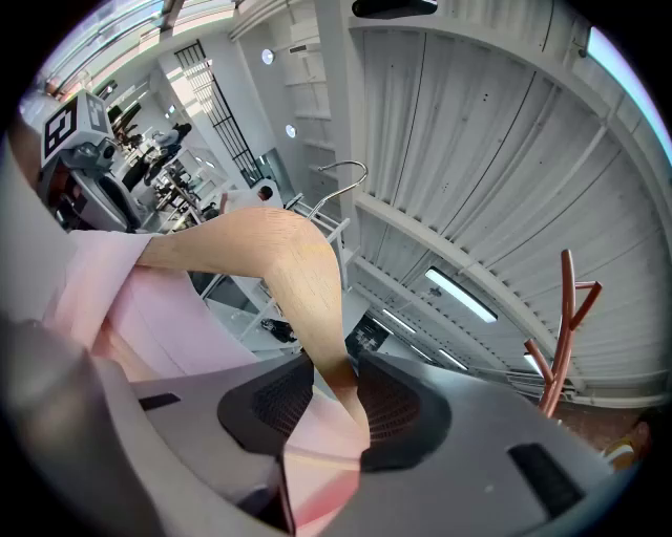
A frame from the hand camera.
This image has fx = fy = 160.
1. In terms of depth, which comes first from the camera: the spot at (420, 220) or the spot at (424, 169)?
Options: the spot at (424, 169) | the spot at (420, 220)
the spot at (424, 169)
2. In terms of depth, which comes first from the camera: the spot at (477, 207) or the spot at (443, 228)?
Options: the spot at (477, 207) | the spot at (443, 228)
the spot at (477, 207)
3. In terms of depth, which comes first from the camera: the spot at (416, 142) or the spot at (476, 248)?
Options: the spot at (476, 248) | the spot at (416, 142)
the spot at (416, 142)
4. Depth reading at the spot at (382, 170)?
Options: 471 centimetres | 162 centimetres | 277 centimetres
162 centimetres
